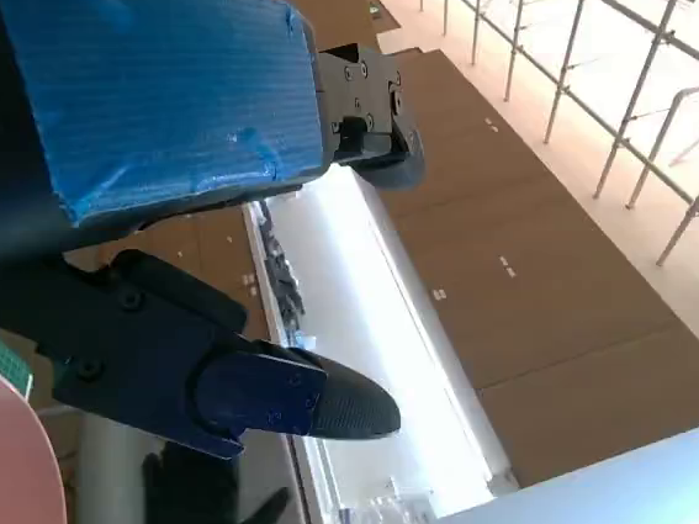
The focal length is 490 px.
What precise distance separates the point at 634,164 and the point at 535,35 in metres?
1.153

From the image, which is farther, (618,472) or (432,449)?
(432,449)

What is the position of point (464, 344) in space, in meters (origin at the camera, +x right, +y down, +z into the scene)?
(0.454, 0.329, 1.929)

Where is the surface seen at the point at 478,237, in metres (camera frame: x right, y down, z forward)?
(0.589, -0.111, 2.229)

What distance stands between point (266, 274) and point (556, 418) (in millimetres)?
1588

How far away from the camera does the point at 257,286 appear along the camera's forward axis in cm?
238.2

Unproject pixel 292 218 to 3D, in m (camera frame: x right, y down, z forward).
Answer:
(-0.375, -0.283, 3.195)

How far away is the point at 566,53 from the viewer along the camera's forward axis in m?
3.044

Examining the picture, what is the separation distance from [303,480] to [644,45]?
2756 millimetres

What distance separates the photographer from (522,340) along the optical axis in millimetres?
1898

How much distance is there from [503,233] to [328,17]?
1.580 meters

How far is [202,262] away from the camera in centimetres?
250.7

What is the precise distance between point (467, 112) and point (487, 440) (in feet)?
5.899

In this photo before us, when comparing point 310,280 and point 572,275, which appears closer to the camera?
point 572,275

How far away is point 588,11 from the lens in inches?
113.86

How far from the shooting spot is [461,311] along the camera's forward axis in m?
2.021

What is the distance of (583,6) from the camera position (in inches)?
113.86

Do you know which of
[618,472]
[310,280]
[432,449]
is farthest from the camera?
[310,280]

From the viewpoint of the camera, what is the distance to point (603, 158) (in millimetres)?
2923

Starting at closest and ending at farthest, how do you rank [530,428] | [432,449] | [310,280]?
[530,428]
[432,449]
[310,280]

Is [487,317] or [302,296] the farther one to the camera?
[302,296]

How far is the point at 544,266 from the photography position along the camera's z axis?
208.3 cm
